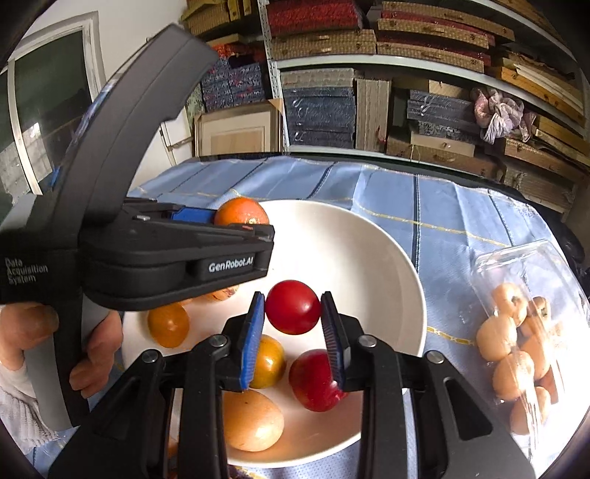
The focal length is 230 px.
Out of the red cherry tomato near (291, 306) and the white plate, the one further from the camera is the white plate.
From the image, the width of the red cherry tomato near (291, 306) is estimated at 30 millimeters.
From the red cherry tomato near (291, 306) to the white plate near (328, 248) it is 129 millimeters.
